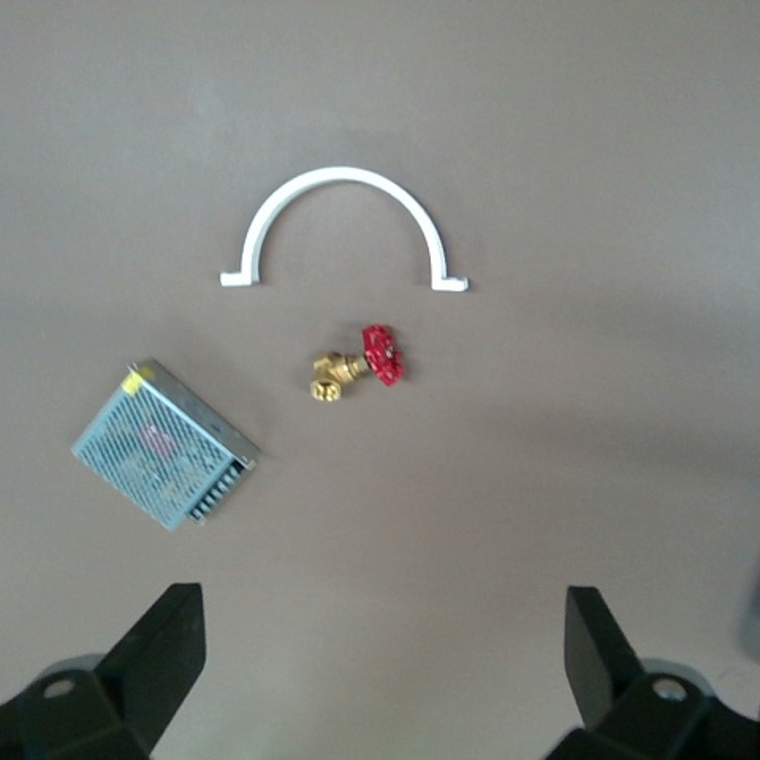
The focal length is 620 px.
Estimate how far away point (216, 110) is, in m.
0.49
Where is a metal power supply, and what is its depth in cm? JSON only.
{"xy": [159, 444], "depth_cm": 52.6}
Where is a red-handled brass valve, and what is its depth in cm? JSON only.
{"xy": [334, 371], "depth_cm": 50.3}
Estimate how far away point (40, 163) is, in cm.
50.5
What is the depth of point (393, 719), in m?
0.62
